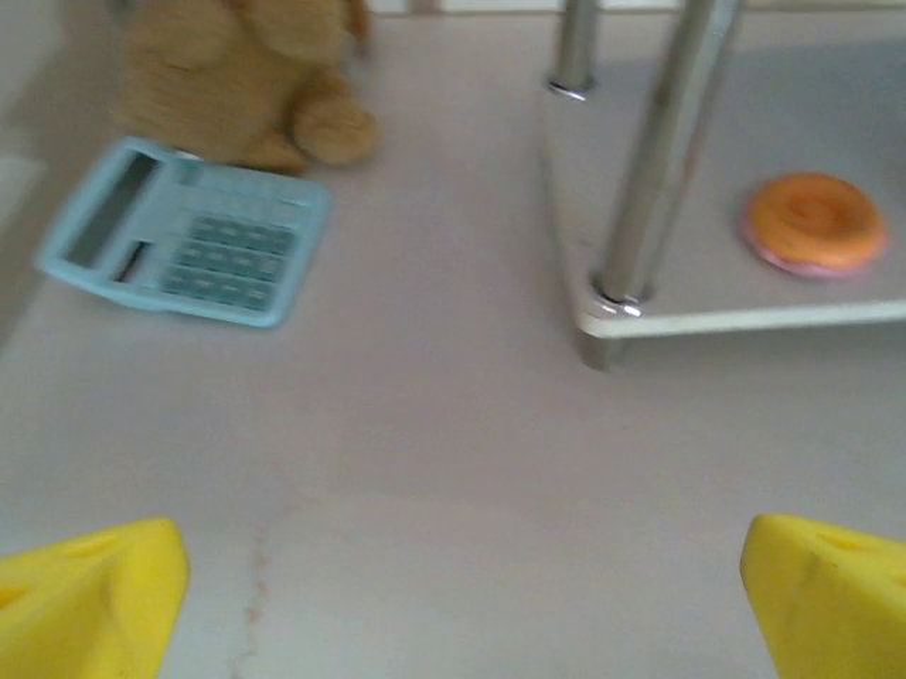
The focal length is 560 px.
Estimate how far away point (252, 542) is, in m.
0.274
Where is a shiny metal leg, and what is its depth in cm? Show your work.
Position in the image: (661, 169)
Edge pixels: (638, 138), (694, 156)
Size in pixels = sqrt((694 - 638)^2 + (156 - 138)^2) = 59 px
Real size: about 2.0 cm
Distance from the camera = focal length * real size / size in pixels = 560 * 2.0 / 59 = 19.0 cm
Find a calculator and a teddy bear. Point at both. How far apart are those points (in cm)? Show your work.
Calculator: pixel (164, 229), depth: about 35.5 cm
Teddy bear: pixel (234, 81), depth: about 34.6 cm
Offset in the image plane: about 10.3 cm
Depth offset = 35.5 - 34.6 = 0.9 cm
Total distance = sqrt(offset in the image plane^2 + depth offset^2) = sqrt(10.3^2 + 0.9^2) = 10.3 cm
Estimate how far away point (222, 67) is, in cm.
33.6
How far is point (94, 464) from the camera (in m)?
0.301
